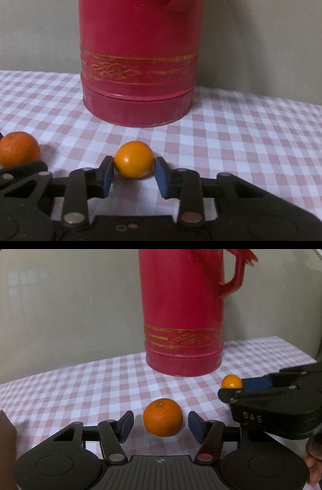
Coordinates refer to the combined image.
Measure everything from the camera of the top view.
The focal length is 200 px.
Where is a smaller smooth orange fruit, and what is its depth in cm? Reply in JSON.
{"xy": [134, 159], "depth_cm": 13.5}
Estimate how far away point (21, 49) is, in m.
0.379
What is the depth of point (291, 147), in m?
0.189
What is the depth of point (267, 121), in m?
0.235
